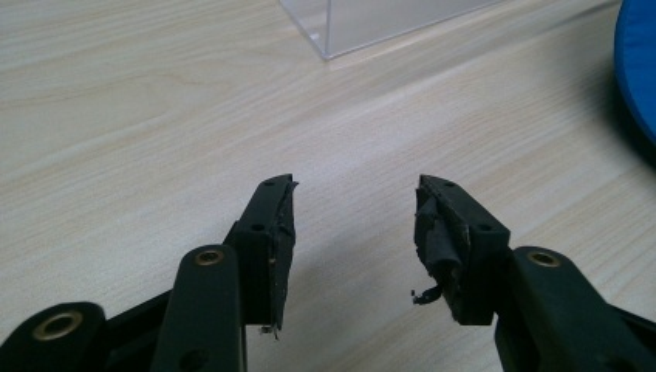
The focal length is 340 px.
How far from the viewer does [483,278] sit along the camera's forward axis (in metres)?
0.074

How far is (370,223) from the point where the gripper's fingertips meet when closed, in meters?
0.022

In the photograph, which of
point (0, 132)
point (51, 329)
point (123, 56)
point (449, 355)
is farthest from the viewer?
point (123, 56)

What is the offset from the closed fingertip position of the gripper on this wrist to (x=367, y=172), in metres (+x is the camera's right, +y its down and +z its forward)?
(0.007, -0.013, 0.031)

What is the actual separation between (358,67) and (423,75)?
3.4 cm

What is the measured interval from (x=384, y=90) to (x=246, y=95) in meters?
0.068

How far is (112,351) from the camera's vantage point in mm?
60

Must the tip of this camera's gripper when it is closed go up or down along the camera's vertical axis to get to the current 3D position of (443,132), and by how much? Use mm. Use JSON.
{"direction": "up", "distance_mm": 32}

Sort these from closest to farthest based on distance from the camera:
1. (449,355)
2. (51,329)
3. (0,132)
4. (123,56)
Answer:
(51,329) < (449,355) < (0,132) < (123,56)

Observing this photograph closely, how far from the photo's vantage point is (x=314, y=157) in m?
0.147

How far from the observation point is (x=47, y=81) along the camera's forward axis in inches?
6.37

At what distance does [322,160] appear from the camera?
146mm

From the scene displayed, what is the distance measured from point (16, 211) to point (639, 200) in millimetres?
254

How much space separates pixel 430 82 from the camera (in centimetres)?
17.1

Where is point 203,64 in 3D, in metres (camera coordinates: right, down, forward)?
(-0.064, -0.062, 0.172)

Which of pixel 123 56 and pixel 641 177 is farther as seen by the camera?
pixel 123 56

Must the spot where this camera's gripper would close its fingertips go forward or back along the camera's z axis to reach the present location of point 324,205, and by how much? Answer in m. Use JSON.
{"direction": "forward", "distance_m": 0.022}

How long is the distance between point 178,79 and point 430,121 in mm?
125

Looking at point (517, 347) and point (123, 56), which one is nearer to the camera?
point (517, 347)

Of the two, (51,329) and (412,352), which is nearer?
(51,329)

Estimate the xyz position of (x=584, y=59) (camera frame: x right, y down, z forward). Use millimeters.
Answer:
(142, -70, 185)

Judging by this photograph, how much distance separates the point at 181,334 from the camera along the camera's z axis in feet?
0.167

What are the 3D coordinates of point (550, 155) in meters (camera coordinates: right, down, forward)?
(0.101, -0.014, 0.152)

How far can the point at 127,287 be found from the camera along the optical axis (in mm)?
118

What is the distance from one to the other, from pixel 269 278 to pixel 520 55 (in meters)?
0.188

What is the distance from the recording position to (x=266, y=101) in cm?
16.1

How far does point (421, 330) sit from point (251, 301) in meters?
0.067
